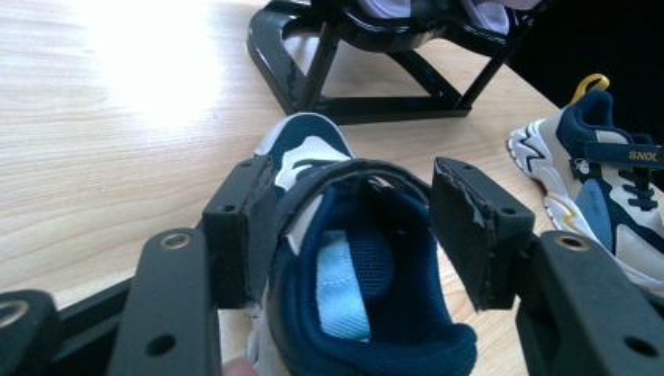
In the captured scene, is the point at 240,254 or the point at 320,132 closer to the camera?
the point at 240,254

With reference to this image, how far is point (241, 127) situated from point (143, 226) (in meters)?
0.117

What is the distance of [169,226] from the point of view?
204 mm

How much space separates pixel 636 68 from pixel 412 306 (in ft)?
3.421

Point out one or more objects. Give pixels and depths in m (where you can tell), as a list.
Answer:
- matching sneaker (603, 195): 0.327 m
- black wire rack (376, 102)

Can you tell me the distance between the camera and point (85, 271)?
17.2cm

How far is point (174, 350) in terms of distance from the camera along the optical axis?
0.047m

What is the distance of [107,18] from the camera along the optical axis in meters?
0.314

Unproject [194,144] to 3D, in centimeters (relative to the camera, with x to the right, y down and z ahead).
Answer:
(-10.2, -3.2, 25.2)

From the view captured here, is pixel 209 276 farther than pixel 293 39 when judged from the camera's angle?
No

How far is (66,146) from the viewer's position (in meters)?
0.214

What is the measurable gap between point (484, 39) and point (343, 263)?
296mm

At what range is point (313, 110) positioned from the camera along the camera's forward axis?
1.030 ft

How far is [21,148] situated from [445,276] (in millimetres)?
291

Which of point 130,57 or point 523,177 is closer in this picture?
point 130,57

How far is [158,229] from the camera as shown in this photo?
20.0cm

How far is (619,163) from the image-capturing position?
1.061 ft

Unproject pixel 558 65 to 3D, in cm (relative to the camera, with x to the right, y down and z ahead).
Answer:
(61.4, -33.3, 91.3)
